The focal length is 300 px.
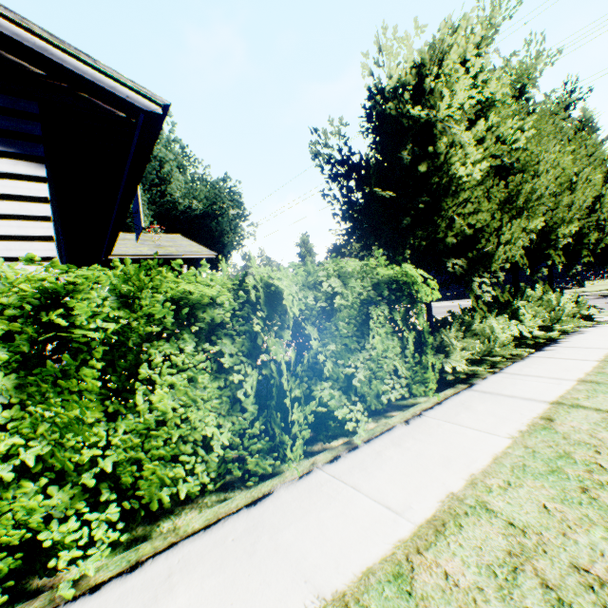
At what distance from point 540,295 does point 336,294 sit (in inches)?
304

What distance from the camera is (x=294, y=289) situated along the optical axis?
11.3ft

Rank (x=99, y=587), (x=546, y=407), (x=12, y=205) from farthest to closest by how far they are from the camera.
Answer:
(x=546, y=407), (x=12, y=205), (x=99, y=587)

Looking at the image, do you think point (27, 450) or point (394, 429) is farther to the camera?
point (394, 429)

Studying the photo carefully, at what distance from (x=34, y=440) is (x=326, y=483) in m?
2.33

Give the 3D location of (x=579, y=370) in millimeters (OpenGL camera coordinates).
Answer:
(4759, -1155, -5242)

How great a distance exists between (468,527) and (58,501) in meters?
2.90

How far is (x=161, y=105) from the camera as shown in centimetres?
378

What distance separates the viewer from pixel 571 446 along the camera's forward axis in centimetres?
301

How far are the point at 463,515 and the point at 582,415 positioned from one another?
2524 mm

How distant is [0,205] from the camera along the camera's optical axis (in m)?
3.29

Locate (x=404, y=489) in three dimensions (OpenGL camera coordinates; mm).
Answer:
(880, -1630, -2668)

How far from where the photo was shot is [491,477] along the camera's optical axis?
106 inches

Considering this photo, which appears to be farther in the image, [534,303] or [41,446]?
[534,303]

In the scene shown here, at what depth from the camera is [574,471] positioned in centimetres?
264

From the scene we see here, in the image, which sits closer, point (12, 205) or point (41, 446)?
point (41, 446)

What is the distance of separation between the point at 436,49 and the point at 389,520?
6621 millimetres

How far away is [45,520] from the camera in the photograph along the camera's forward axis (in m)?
2.20

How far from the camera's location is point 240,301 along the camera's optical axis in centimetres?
296

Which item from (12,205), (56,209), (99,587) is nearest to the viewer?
(99,587)

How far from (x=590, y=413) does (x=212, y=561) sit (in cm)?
438

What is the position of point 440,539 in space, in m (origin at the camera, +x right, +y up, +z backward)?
(0.94, -1.62, -2.10)

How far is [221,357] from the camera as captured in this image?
3.00 metres
